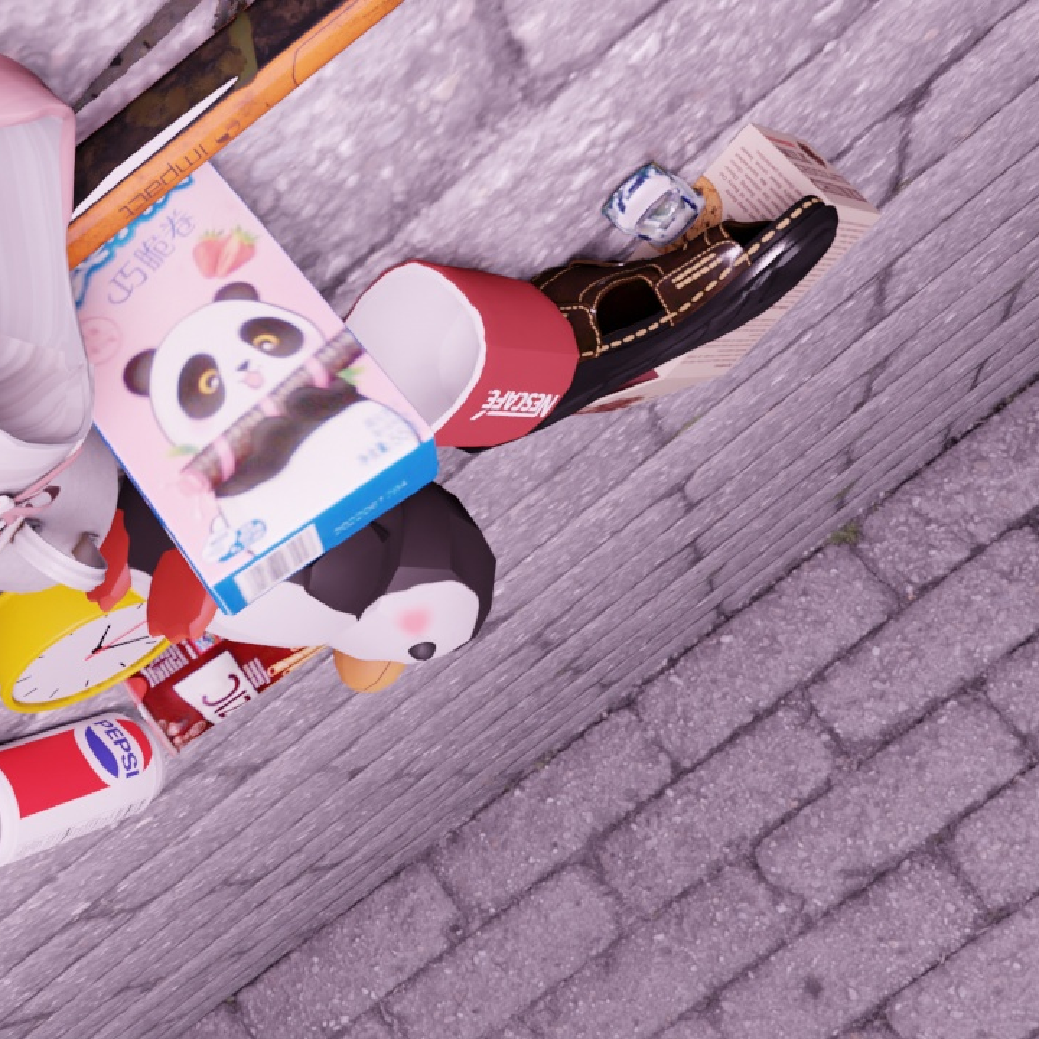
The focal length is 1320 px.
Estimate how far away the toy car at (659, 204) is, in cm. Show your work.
Edges: (677, 176), (626, 234)
Actual span across the line of sight: about 4.3 cm
Span in pixels = sqrt((677 - 626)^2 + (234 - 176)^2) = 77 px
Depth = focal length * actual span / span in pixels = 1320 * 4.3 / 77 = 73.7 cm
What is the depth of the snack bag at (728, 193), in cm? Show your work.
Edges: (828, 162), (579, 412)
Actual span across the line of sight: about 22.1 cm
Span in pixels = sqrt((828 - 579)^2 + (412 - 162)^2) = 353 px
Depth = focal length * actual span / span in pixels = 1320 * 22.1 / 353 = 82.6 cm
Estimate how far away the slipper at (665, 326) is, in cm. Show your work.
Edges: (530, 432), (834, 208)
Actual span across the line of sight: about 21.4 cm
Span in pixels = sqrt((834 - 530)^2 + (432 - 208)^2) = 378 px
Depth = focal length * actual span / span in pixels = 1320 * 21.4 / 378 = 74.7 cm
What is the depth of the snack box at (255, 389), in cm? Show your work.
Edges: (126, 228), (341, 544)
Actual span across the line of sight: about 12.9 cm
Span in pixels = sqrt((341 - 126)^2 + (544 - 228)^2) = 382 px
Depth = focal length * actual span / span in pixels = 1320 * 12.9 / 382 = 44.6 cm
